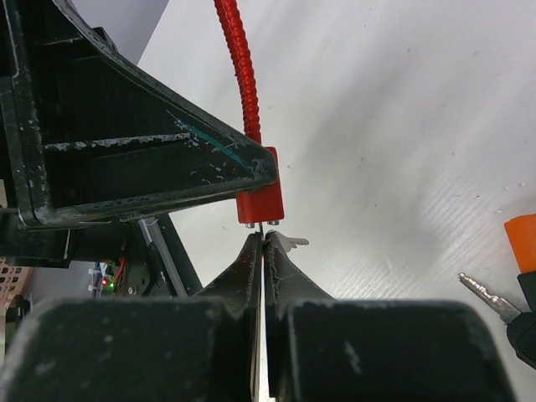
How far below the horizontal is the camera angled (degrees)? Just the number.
46
